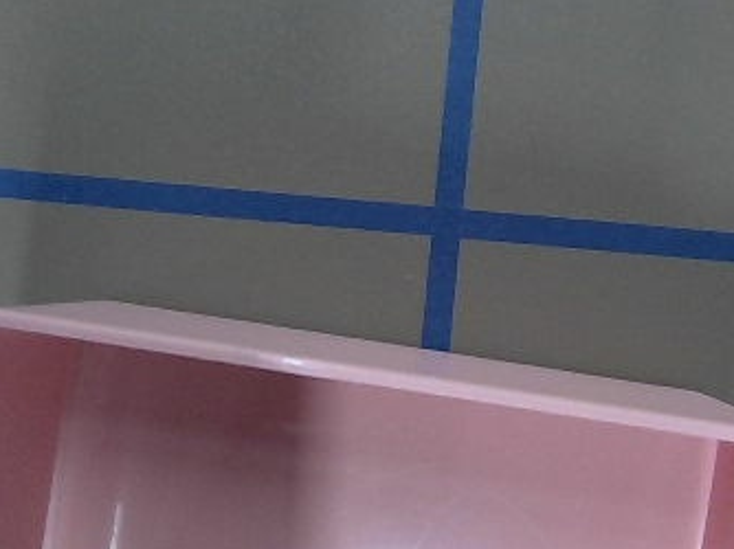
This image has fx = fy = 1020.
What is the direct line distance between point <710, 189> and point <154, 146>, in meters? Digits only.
0.193
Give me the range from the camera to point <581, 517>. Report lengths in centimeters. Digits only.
35.2
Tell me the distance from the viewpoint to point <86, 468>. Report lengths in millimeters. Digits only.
364
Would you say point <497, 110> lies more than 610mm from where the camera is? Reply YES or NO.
NO
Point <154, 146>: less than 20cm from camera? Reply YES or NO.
NO
